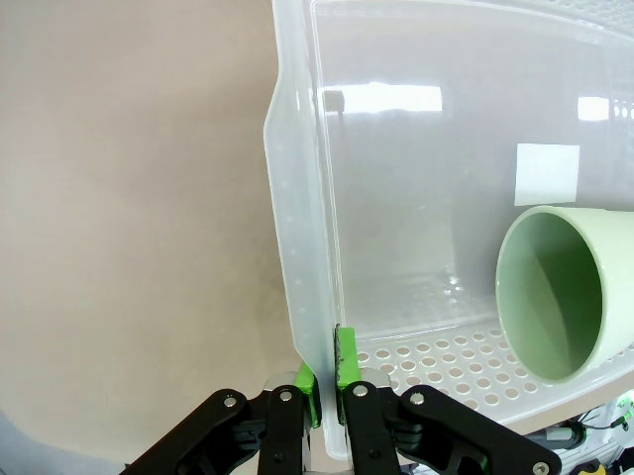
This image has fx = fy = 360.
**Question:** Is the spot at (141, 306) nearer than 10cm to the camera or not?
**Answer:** no

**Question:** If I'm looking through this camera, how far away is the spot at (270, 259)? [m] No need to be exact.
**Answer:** 0.20m

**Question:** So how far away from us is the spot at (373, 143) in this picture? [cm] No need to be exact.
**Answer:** 18cm

